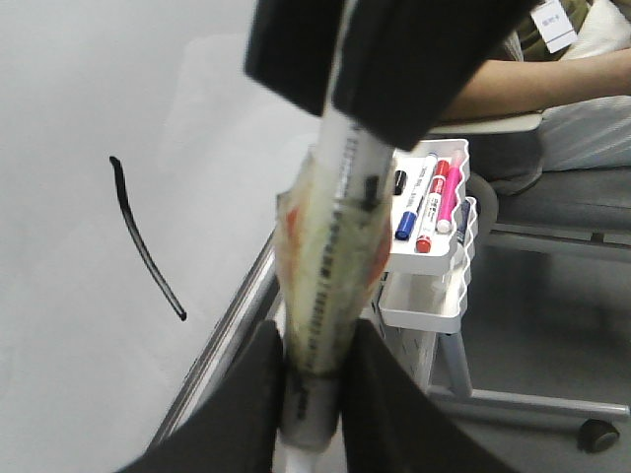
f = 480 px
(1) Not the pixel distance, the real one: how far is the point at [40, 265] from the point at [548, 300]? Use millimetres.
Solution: about 1209 mm
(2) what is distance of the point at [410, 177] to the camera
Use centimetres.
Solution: about 56.9 cm
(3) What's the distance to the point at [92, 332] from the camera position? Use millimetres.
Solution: about 187 mm
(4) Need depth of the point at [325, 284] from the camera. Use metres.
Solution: about 0.094 m
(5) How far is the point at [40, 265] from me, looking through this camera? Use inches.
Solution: about 6.7 in
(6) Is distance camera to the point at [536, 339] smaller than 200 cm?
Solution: yes
